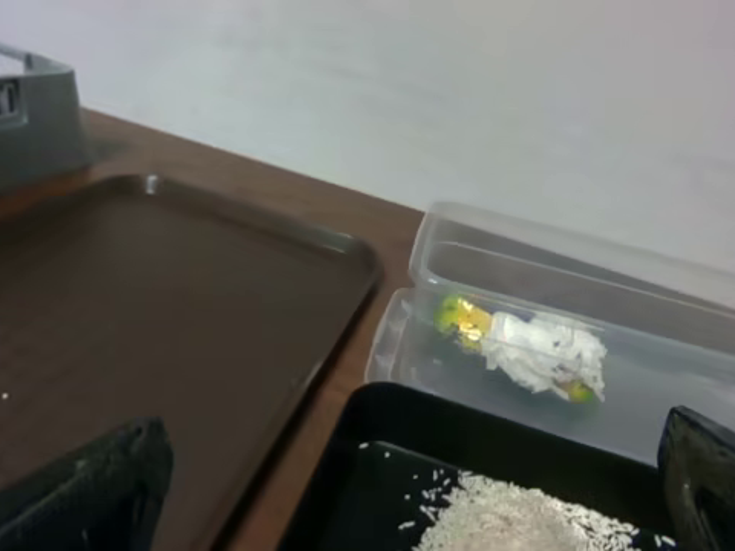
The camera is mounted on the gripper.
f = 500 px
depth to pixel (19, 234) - 0.430 m
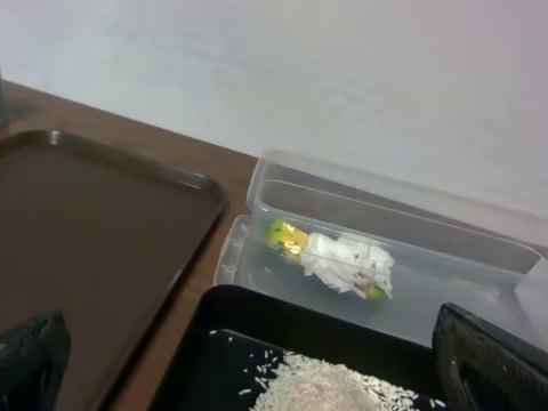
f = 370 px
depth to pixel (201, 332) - 0.286 m
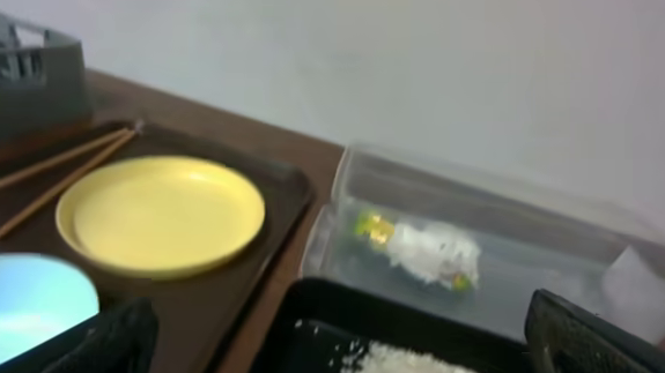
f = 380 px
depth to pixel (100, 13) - 0.649 m
